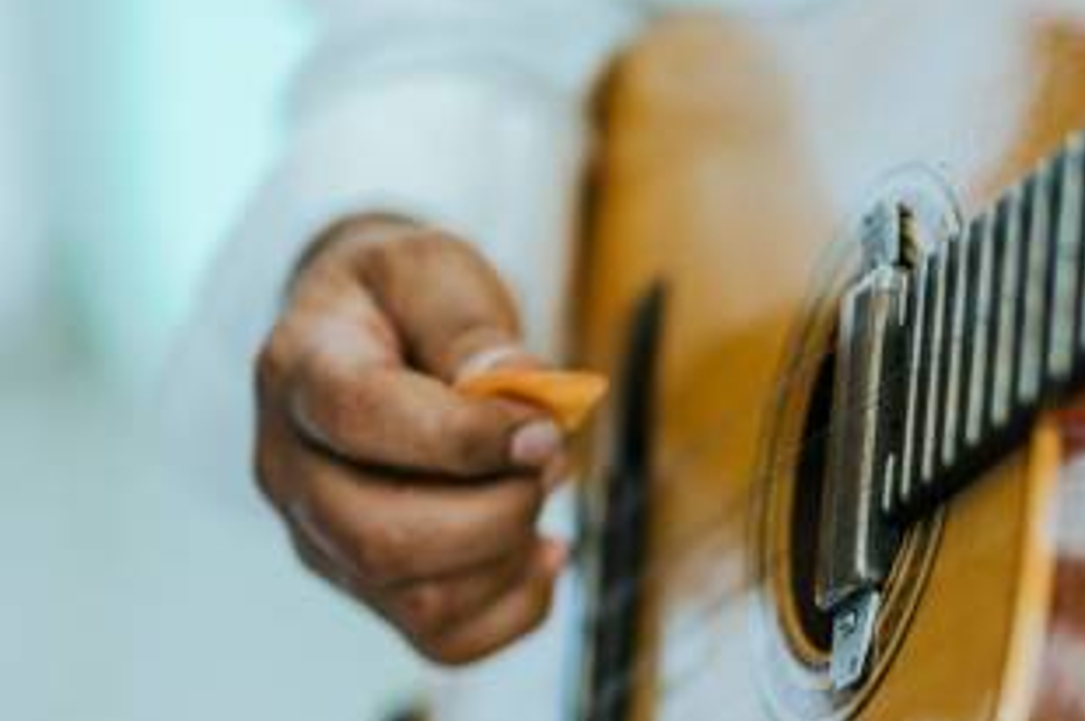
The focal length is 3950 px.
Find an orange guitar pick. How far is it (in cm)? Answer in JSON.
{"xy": [544, 393], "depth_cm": 79.2}
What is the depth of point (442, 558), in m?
0.800
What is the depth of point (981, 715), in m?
0.639
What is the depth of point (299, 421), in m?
0.816
